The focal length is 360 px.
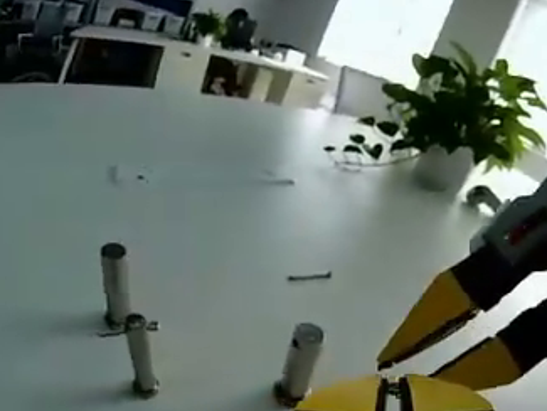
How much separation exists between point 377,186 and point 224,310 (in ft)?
1.612

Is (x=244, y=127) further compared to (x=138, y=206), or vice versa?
(x=244, y=127)

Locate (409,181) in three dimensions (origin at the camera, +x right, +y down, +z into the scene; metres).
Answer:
(0.318, -0.059, 0.792)

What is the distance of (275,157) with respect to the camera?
2.252 feet

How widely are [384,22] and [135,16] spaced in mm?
3352

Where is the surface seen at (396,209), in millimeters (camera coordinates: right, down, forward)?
(216, 7, 602)

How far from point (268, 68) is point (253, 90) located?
27.2 cm

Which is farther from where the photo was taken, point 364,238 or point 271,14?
point 271,14

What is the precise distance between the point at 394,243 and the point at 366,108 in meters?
1.369

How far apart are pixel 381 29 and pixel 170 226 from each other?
12.434ft

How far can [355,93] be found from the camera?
1.668m

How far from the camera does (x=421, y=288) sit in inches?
15.26

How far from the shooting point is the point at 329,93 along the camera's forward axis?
3.994 meters

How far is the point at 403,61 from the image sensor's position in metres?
3.168

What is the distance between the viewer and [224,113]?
2.960 feet

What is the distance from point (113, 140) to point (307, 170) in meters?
0.362

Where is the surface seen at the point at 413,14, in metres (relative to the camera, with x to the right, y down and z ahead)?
(1.272, -1.969, 3.045)

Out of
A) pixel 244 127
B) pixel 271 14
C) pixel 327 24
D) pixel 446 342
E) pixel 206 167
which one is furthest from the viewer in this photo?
pixel 271 14

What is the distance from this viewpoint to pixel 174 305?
28.8cm

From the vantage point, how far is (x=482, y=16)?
2.202 meters

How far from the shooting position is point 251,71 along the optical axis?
12.088 feet

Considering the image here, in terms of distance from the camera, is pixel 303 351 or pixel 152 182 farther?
pixel 152 182

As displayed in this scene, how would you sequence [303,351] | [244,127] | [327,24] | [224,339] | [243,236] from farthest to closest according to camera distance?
[327,24] > [244,127] > [243,236] > [224,339] > [303,351]
